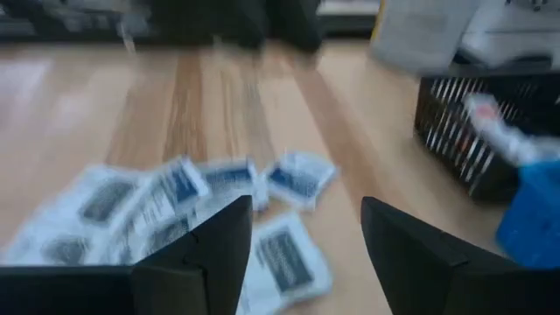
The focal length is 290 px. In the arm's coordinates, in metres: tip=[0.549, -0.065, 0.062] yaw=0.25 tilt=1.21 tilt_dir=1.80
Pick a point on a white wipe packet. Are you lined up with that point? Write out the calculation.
White wipe packet: pixel (300, 175)
Spot straight below the gripper: (293, 286)
Offset right in the image ≈ 0.008 m
Offset up in the image ≈ 0.083 m
Image right, in the arm's axes = (cos(yaw), sin(yaw)) = (cos(0.25), sin(0.25)) = (0.969, 0.247)
Image up, in the arm's axes = (-sin(yaw), cos(yaw)) = (-0.247, 0.969)
Move = offset right × image right + offset up × image up = 0.008 × (0.969, 0.247) + 0.083 × (-0.247, 0.969) = (-0.013, 0.082) m
New position = tip + move = (0.549, -0.065) + (-0.013, 0.082) = (0.536, 0.017) m
Distance to move = √((-0.013)² + 0.082²) = 0.083 m
Lined up (within 0.02 m)? 0.083 ≥ 0.02, so no
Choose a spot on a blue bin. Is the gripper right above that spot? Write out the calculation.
Blue bin: pixel (528, 235)
Spot straight below the gripper: (293, 286)
Offset right in the image ≈ 0.130 m
Offset up in the image ≈ 0.020 m
Image right, in the arm's axes = (cos(yaw), sin(yaw)) = (cos(0.25), sin(0.25)) = (0.969, 0.247)
Image up, in the arm's axes = (-sin(yaw), cos(yaw)) = (-0.247, 0.969)
Move = offset right × image right + offset up × image up = 0.130 × (0.969, 0.247) + 0.020 × (-0.247, 0.969) = (0.121, 0.051) m
New position = tip + move = (0.549, -0.065) + (0.121, 0.051) = (0.670, -0.014) m
Distance to move = √(0.121² + 0.051²) = 0.131 m
Lined up (within 0.02 m)? 0.131 ≥ 0.02, so no
